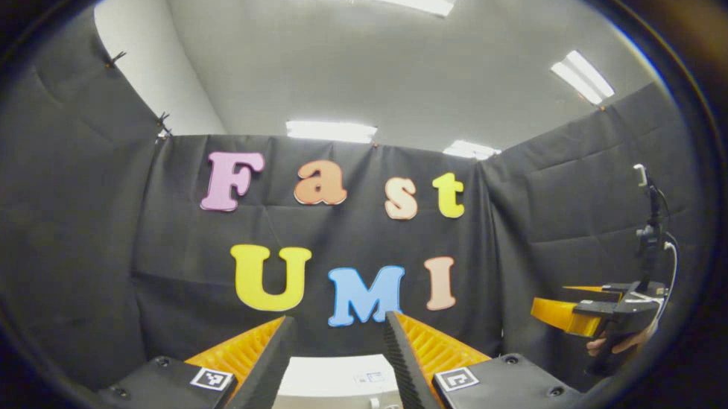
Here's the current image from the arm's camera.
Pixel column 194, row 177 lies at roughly 95.4 centimetres from the camera.
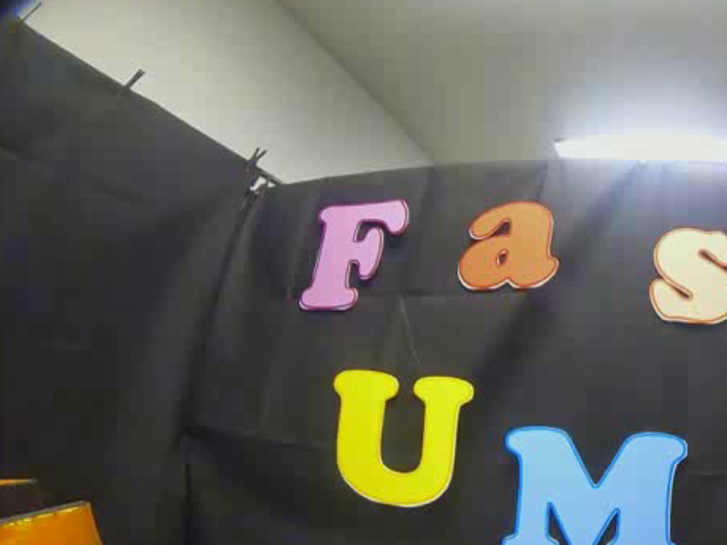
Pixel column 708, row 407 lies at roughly 68.8 centimetres from the camera.
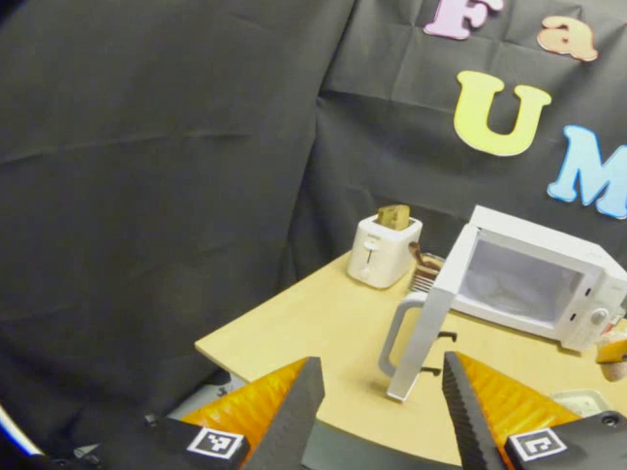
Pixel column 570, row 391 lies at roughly 40.2 centimetres from the camera.
